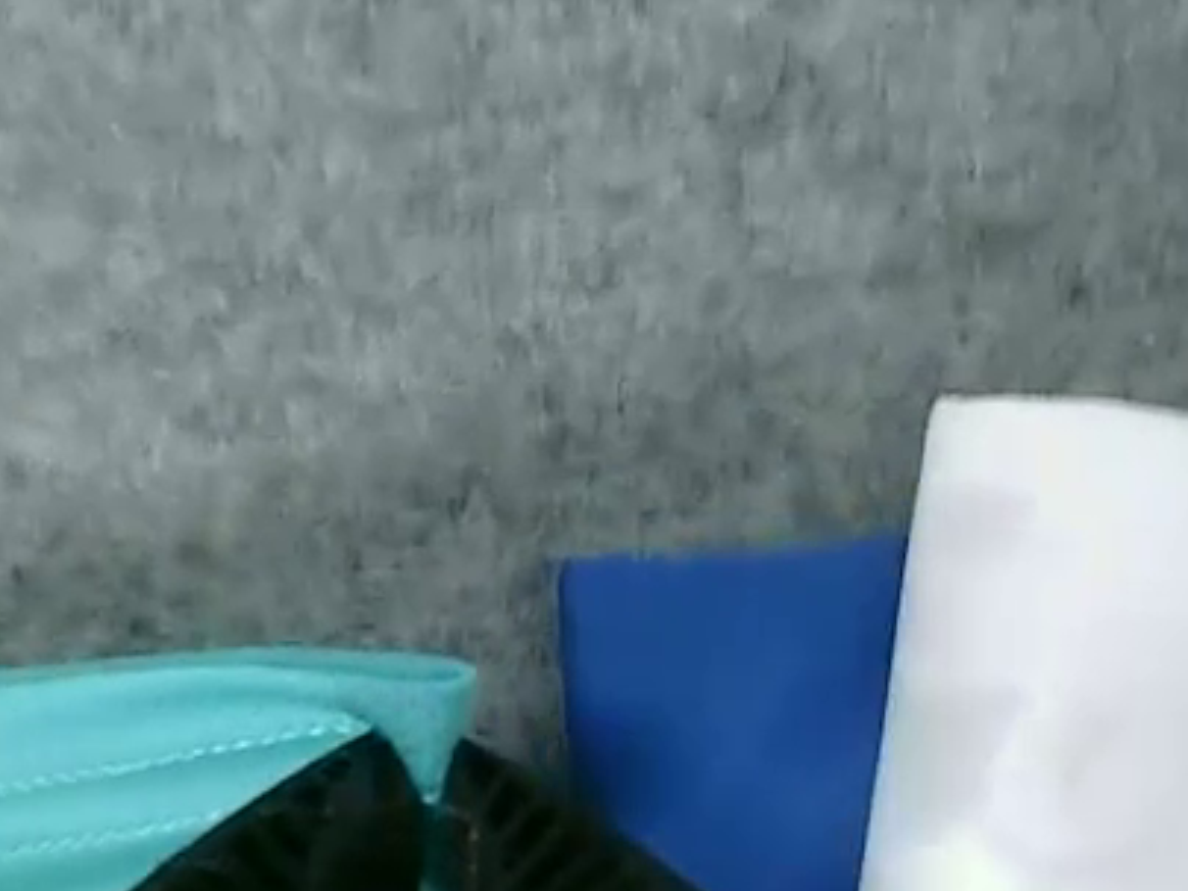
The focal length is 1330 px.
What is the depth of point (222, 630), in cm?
17.5
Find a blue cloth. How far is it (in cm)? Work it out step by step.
Position in the image: (721, 674)
Endpoints: (567, 735), (871, 773)
Size in pixels = √((871 − 567)² + (773 − 735)²) = 306 px
Real size ≈ 3.7 cm
Distance = focal length × real size / size in pixels = 1330 × 3.7 / 306 = 16.1 cm
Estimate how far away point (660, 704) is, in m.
0.164
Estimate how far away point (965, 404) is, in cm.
15.6
